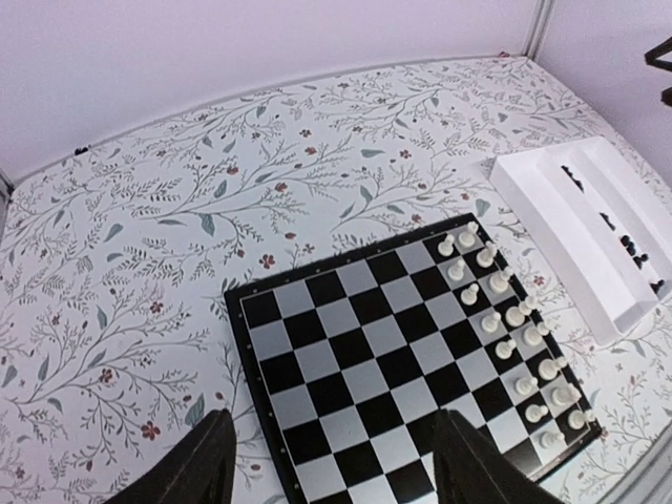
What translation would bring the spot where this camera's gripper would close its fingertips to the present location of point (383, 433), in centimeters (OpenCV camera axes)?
(4.0, 9.8, 16.6)

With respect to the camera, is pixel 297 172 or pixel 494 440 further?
pixel 297 172

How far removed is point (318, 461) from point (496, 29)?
86.2 cm

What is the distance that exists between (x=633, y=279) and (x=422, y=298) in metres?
0.29

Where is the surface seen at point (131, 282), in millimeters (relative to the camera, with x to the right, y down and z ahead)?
(-222, 39, 352)

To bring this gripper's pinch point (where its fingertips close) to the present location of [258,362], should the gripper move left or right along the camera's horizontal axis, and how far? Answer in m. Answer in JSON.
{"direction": "left", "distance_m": 0.064}

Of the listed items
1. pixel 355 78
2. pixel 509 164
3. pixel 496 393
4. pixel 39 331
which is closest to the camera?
pixel 496 393

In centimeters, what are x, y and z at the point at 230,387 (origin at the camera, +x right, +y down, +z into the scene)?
(-9.2, 12.6, 29.5)

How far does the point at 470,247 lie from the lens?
360 millimetres

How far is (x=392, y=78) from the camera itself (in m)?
0.58

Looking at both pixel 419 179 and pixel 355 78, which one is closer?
pixel 419 179

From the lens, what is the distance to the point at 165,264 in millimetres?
367

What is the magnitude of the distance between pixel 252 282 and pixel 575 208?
1.384ft

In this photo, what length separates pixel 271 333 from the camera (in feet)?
1.01

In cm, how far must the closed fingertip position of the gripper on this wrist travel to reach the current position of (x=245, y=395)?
22.7

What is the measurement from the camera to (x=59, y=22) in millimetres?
339

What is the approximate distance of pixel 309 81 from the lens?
57.0cm

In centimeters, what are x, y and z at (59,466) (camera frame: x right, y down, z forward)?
(-26.9, 21.6, 23.4)

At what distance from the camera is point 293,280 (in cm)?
33.8

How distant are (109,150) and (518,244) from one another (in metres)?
0.60

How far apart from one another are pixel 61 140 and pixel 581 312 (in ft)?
2.65

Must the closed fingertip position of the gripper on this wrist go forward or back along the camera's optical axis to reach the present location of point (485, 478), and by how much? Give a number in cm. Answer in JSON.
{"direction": "back", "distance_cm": 3.6}

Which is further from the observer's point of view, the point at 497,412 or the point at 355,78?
the point at 355,78

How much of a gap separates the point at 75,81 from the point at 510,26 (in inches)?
34.88

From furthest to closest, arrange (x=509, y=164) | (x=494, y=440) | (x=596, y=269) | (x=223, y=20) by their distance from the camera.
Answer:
(x=223, y=20) → (x=509, y=164) → (x=596, y=269) → (x=494, y=440)

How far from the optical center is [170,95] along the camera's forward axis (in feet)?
1.72

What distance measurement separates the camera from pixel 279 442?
255 millimetres
